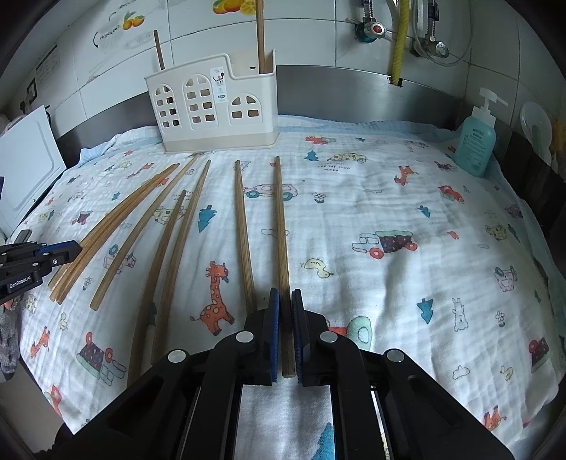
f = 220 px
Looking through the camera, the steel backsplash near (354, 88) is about 32.3 centimeters away.
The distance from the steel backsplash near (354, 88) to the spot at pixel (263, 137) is 22.4 centimeters.
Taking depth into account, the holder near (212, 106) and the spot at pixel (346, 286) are 26.8 centimeters apart.
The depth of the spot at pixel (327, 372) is 6.6 centimeters.
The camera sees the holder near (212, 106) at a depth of 23.9 centimeters.
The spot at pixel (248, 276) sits 14.3 centimeters from the camera.
